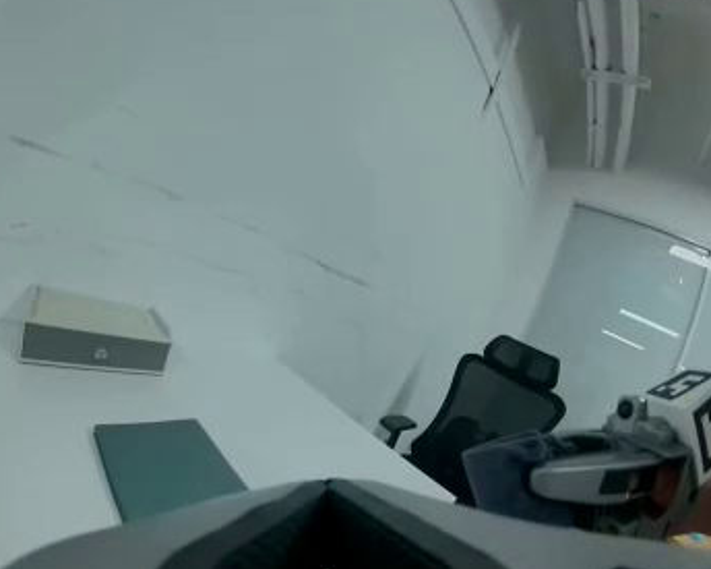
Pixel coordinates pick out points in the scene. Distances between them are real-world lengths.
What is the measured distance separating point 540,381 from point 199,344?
119.9cm

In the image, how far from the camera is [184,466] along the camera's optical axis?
0.28 metres

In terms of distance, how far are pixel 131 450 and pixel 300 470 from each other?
22.5 centimetres

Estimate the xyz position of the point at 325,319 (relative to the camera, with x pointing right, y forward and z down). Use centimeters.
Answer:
(-8.5, 88.2, 10.0)

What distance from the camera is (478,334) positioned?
1.89m

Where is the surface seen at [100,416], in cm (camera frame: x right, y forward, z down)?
(-31.5, 28.7, 15.6)

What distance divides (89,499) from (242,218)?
1.792ft

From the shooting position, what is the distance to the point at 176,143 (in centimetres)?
47.6

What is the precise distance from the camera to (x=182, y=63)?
434 millimetres

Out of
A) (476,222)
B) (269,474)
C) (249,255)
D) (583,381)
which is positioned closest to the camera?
(269,474)

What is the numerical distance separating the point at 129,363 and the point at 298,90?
622 millimetres

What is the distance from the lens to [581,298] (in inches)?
69.14

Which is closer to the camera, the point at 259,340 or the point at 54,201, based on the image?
the point at 54,201

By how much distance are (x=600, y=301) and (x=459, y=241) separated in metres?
1.15

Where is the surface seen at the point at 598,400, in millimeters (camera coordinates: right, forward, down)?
(1454, 1538, 629)

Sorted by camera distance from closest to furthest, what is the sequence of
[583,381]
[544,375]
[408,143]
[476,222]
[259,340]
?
[259,340], [408,143], [544,375], [476,222], [583,381]

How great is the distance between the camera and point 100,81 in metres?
0.35

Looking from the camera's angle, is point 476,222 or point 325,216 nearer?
point 325,216

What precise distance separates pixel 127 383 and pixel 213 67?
21.97 inches

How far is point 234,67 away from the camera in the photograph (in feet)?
1.64

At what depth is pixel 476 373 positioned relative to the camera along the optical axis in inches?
49.16

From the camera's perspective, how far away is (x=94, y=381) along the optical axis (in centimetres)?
34.3

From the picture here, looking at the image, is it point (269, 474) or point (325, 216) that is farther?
point (325, 216)
